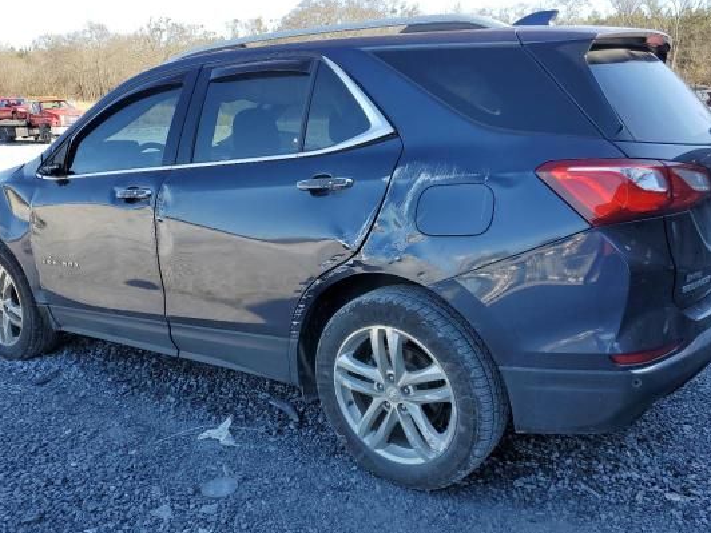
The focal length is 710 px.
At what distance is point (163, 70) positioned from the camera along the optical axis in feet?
12.0

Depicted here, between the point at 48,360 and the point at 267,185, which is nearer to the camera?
the point at 267,185

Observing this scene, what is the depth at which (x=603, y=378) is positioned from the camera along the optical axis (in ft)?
7.96

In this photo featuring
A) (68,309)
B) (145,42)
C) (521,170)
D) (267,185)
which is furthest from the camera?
(145,42)

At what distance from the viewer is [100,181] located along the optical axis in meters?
3.71

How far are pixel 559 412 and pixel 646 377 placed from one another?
315 millimetres

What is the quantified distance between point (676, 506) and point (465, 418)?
878 mm

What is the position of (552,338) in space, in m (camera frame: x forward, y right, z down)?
(2.45, 0.67, 0.25)

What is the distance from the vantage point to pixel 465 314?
101 inches

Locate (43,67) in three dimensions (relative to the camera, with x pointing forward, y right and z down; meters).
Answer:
(53.71, -23.65, -15.09)

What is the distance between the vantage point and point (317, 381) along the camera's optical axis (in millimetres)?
3057

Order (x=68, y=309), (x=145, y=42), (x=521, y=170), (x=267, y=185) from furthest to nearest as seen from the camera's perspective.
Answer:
(x=145, y=42), (x=68, y=309), (x=267, y=185), (x=521, y=170)

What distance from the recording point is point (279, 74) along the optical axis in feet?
10.5

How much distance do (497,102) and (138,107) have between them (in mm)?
2035

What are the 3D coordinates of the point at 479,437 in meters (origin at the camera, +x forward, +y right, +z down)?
(2.63, 0.45, 0.63)

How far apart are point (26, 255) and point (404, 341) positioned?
253cm

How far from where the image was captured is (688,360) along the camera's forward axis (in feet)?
8.42

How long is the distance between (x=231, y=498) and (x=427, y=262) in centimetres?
123

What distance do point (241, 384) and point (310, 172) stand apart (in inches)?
61.0

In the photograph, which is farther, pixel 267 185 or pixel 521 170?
pixel 267 185

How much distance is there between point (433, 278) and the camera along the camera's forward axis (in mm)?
2592

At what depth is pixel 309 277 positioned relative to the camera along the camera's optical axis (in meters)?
2.91
